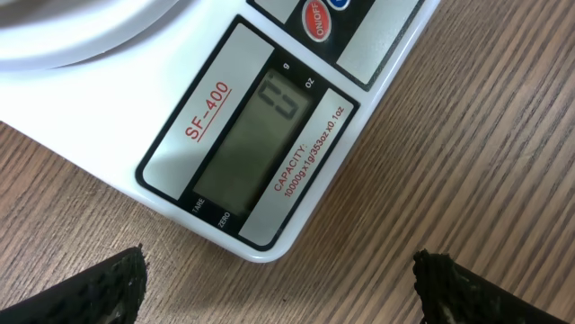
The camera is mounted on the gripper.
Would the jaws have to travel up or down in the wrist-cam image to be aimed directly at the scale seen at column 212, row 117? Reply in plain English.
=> Per the wrist feed, pointing the jaws at the scale needs a move up.
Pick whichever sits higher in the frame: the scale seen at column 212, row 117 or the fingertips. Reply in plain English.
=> In the frame, the scale seen at column 212, row 117 appears higher than the fingertips.
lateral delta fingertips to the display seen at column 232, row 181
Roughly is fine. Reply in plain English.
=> The side offset from the fingertips to the display works out to 2 cm to the left.
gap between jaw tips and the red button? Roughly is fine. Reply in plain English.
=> The red button lies roughly 9 cm from the fingertips.
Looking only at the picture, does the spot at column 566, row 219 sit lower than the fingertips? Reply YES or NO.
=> NO.
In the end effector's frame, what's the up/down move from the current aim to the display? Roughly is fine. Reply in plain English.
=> The gripper-frame vertical offset from the gripper line to the display comes out to 2 cm up.
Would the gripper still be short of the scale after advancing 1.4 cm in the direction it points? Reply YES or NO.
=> YES
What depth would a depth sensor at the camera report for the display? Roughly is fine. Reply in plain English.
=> Along the camera's viewing axis, the display is 11 cm out.
